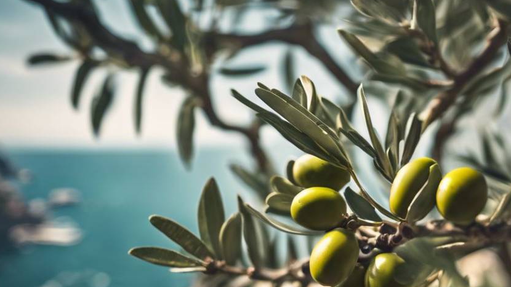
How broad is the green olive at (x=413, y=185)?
Measured across, the green olive at (x=413, y=185) comes to 0.6 inches.
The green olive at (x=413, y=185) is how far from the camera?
Measured from the camera, the green olive at (x=413, y=185) is 7.8 inches away.
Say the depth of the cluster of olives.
The distance from the camera to the cluster of olives comes out to 7.7 inches.
